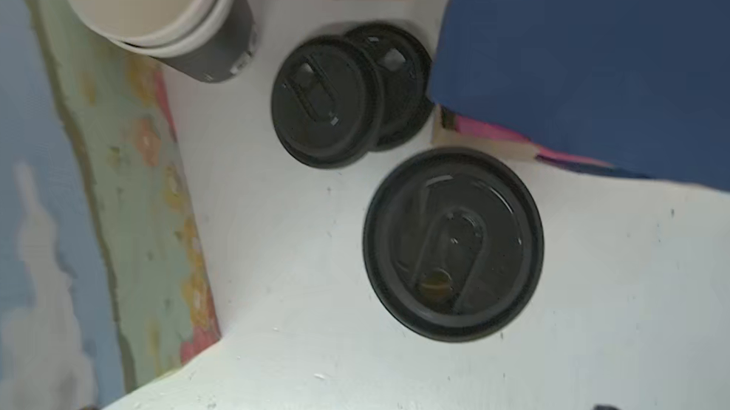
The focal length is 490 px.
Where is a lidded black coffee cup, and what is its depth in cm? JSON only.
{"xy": [453, 244], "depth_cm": 23.5}
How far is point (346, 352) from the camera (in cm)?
34.9
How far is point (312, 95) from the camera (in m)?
0.347
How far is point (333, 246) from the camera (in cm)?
35.9
